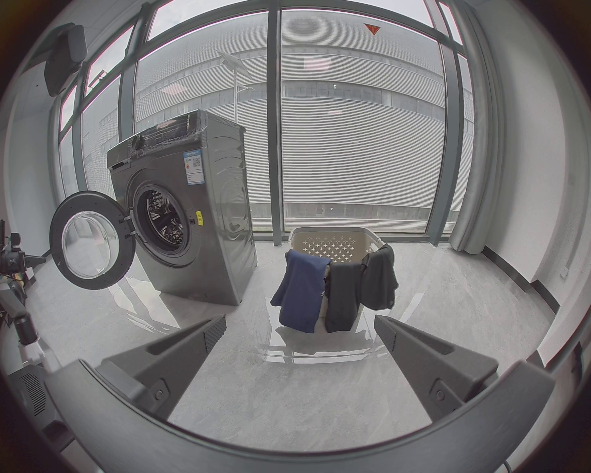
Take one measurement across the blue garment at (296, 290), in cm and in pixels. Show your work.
Real size ≈ 16.2 cm
Opposite edges: (279, 286), (322, 296)
Size in pixels = √((322 − 279)² + (296 − 286)²) = 44 px
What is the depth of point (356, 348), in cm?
53.9
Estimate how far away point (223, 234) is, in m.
0.585
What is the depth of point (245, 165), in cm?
77.3
